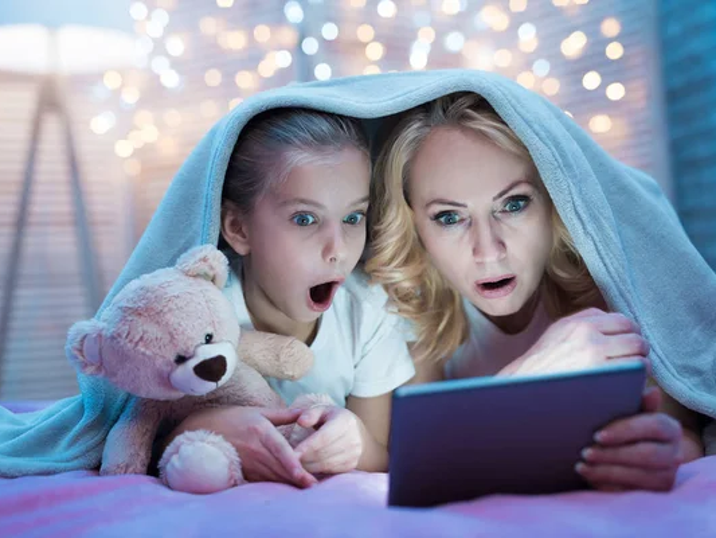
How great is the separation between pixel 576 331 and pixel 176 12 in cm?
229

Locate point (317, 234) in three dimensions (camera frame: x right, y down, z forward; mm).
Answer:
(-63, -54, 1180)

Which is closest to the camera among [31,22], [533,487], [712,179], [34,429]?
[533,487]

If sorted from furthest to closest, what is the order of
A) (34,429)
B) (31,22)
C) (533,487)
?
(31,22), (34,429), (533,487)

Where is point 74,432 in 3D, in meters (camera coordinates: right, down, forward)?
(-0.42, 0.24, 1.11)

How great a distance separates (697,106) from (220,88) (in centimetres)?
176

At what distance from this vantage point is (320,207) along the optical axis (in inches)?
46.4

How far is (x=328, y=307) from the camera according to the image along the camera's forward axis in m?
1.22

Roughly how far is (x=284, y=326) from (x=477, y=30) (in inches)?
83.8

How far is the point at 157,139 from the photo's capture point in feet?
9.46

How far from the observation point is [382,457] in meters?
1.19

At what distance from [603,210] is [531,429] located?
530 mm

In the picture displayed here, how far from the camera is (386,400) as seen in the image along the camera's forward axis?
4.36 feet

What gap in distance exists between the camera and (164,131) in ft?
9.45

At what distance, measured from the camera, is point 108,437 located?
1.06m

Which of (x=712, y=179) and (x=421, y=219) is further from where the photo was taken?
(x=712, y=179)

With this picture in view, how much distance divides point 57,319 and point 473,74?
2122 mm

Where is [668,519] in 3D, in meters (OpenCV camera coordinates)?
(0.30, 0.25, 0.75)

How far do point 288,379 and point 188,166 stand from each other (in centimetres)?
39

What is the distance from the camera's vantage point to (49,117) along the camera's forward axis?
2815mm

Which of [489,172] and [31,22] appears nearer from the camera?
[489,172]

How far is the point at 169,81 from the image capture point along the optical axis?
2.86 m

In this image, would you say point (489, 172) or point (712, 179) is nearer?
point (489, 172)
